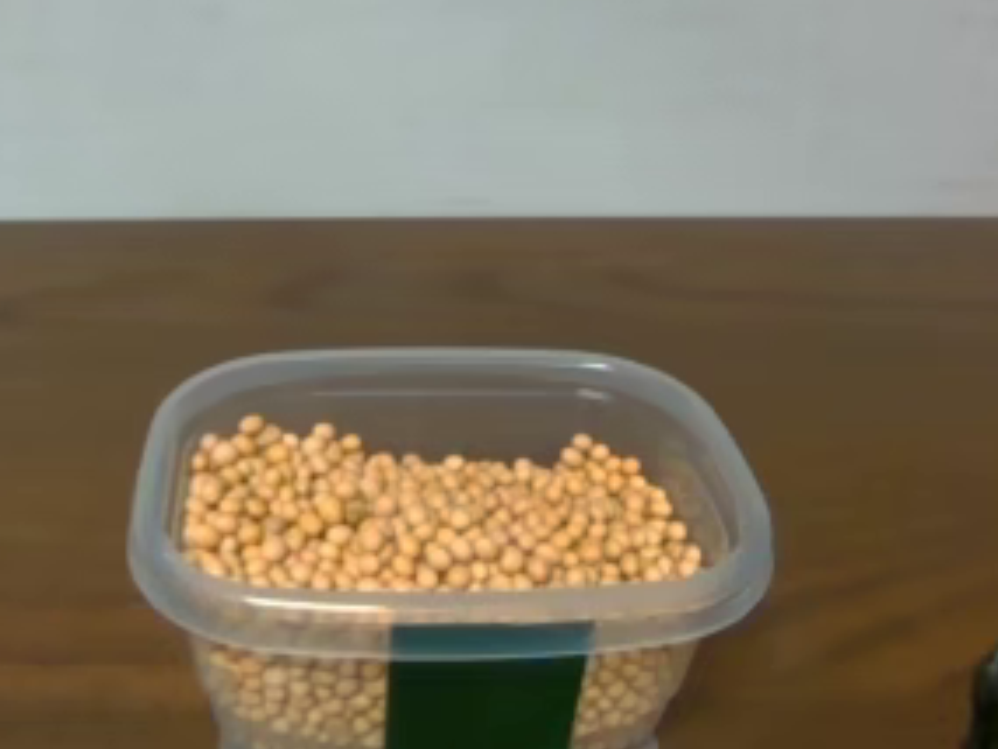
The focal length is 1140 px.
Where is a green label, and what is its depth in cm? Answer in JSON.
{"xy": [474, 712], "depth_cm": 27.7}
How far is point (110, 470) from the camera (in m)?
0.419
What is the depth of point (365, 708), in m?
0.278
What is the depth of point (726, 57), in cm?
59.3
